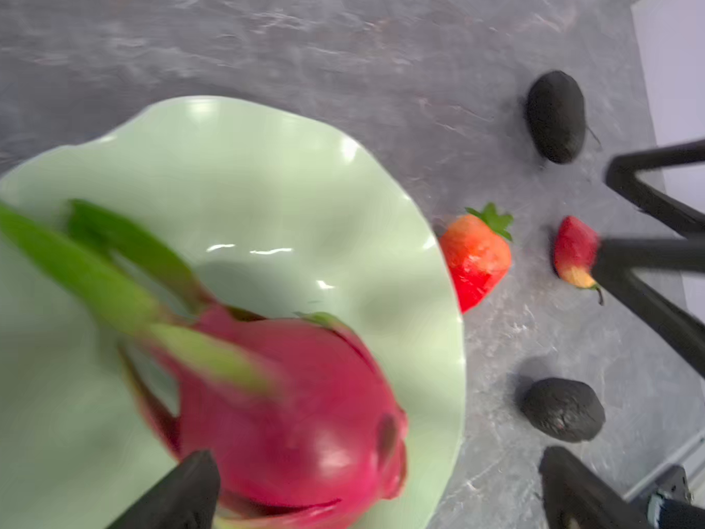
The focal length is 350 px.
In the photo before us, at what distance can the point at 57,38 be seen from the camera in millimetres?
190

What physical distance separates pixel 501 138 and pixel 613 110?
0.292m

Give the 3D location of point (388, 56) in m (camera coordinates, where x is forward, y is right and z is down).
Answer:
(0.299, 0.032, -0.165)

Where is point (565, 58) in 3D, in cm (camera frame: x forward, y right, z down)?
(45.2, 28.4, -25.5)

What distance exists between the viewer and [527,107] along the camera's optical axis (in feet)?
1.258

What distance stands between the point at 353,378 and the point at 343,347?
1.5 cm

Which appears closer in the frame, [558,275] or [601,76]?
[558,275]

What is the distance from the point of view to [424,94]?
0.313m

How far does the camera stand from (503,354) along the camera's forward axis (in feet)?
1.030

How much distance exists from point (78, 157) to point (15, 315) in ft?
0.183

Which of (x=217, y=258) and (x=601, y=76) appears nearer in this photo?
(x=217, y=258)

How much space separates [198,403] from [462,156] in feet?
0.952

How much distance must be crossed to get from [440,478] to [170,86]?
25.9 cm

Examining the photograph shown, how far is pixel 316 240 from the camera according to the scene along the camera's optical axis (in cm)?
22.1

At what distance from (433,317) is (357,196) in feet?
0.267

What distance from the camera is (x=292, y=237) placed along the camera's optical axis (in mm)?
219

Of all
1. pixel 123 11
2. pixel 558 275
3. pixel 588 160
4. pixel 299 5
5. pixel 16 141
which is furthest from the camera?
pixel 588 160

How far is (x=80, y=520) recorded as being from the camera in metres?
0.137

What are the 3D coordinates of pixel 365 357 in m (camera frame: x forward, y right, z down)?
(0.164, 0.007, 0.041)

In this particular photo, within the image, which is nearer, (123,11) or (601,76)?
(123,11)

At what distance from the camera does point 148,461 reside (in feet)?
0.550

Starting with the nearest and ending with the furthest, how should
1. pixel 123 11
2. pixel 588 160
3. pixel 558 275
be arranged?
pixel 123 11 < pixel 558 275 < pixel 588 160

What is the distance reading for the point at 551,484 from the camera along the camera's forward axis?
0.084 m
